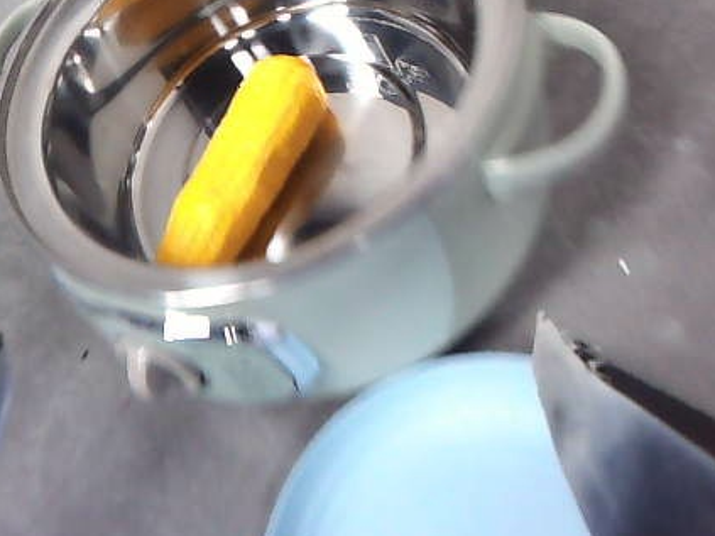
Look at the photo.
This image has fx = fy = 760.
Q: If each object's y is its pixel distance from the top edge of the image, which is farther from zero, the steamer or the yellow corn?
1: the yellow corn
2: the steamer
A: 2
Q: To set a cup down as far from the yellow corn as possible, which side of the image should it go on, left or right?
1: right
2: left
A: 1
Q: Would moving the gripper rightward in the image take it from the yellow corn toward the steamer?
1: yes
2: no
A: 1
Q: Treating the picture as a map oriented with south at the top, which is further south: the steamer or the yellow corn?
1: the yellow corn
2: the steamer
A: 1
